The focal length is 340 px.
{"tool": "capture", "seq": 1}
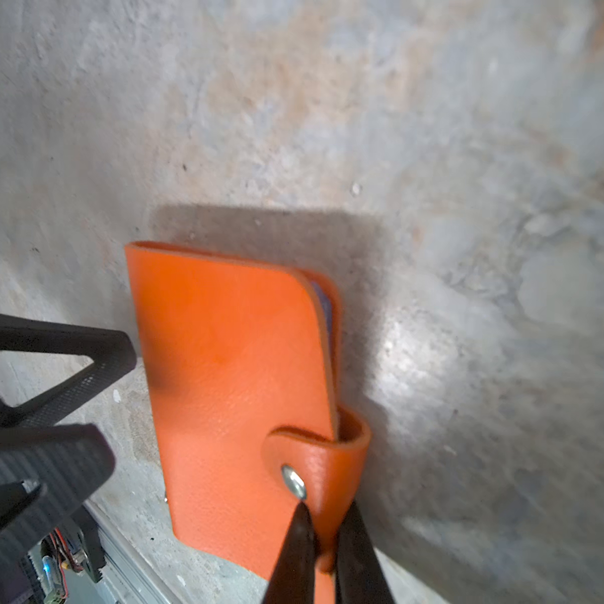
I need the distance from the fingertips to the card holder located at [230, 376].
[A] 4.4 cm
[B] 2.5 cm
[A]

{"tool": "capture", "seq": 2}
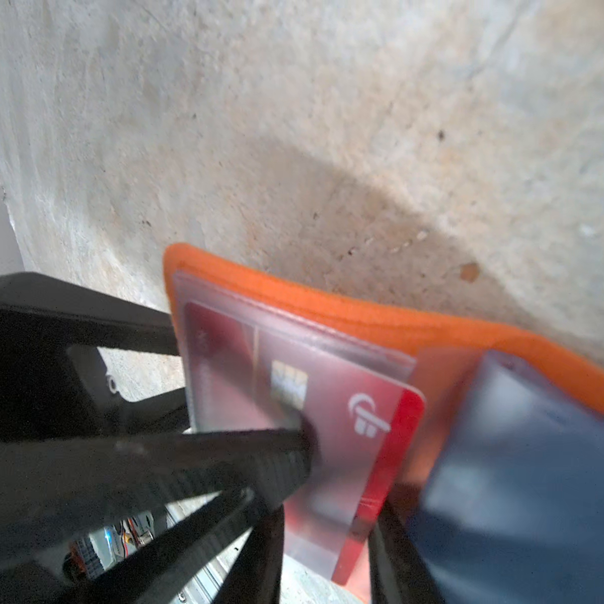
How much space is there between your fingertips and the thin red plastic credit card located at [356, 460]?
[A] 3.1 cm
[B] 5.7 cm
[A]

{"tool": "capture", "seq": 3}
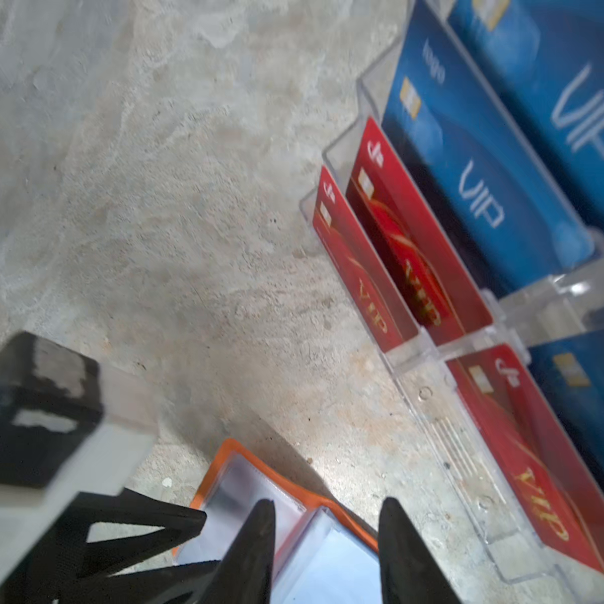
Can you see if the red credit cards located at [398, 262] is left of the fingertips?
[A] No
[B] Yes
[A]

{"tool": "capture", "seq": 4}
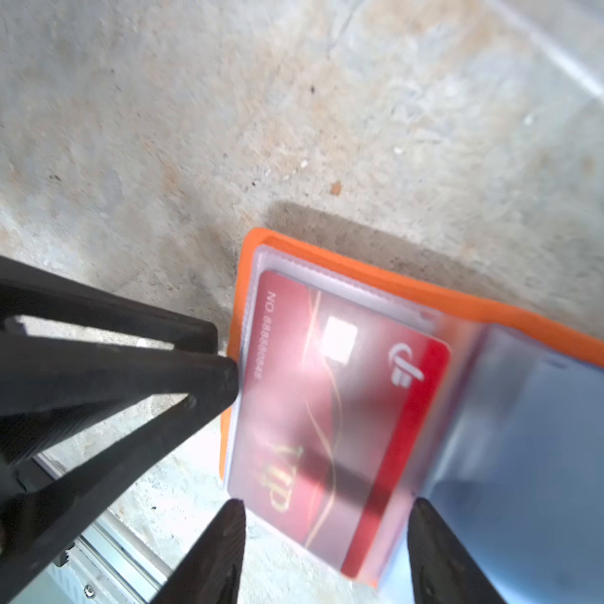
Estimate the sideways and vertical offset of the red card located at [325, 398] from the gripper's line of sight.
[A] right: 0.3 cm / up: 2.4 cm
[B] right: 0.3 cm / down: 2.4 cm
[A]

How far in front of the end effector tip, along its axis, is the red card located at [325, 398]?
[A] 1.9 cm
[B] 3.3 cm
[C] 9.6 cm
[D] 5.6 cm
[A]

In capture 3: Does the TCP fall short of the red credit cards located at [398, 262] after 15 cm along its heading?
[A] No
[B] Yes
[A]

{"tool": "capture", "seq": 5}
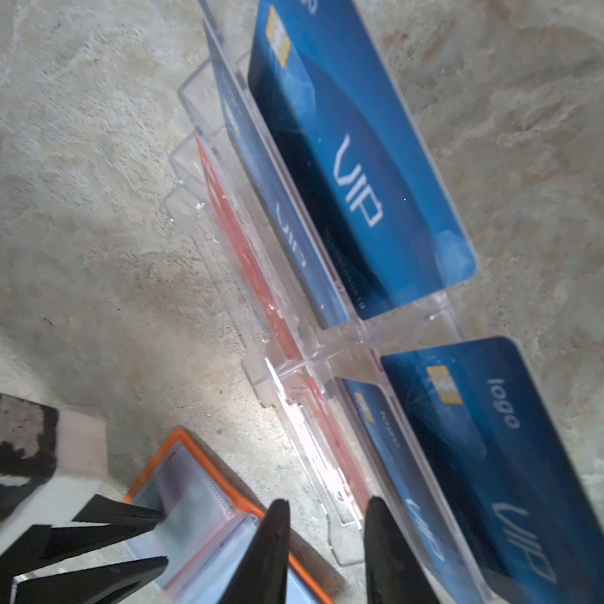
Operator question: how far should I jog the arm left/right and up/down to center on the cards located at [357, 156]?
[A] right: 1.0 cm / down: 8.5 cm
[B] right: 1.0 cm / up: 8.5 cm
[B]

